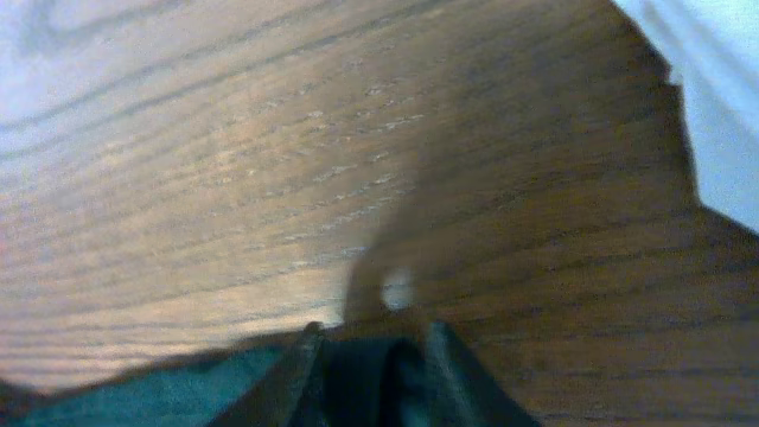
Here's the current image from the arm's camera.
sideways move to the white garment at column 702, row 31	right 5 cm
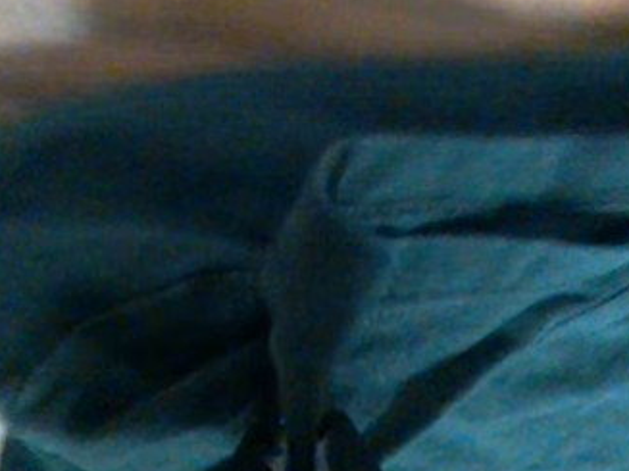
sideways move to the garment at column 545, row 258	right 6 cm
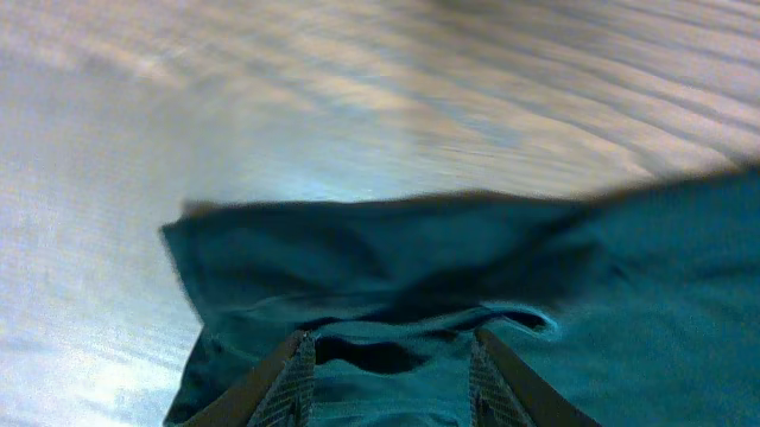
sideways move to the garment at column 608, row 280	right 13 cm
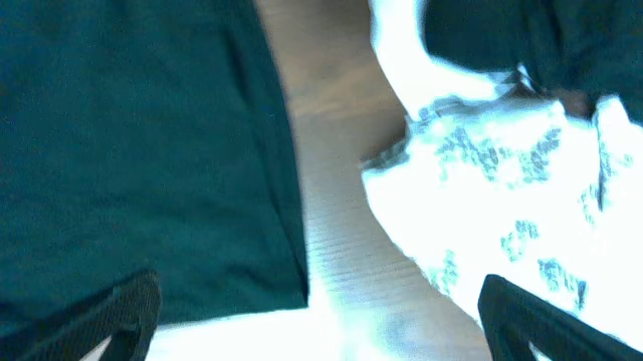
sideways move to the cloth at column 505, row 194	right 13 cm
